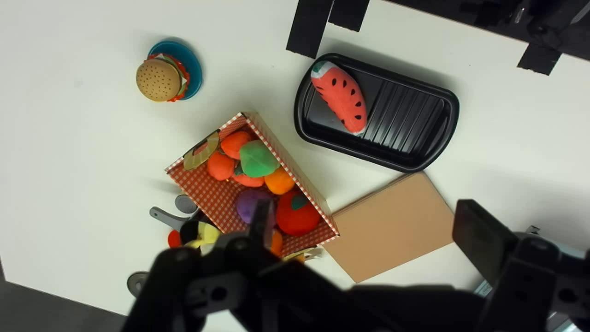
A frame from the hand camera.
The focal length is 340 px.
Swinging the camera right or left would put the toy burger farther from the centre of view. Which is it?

right

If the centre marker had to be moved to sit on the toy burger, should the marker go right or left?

left

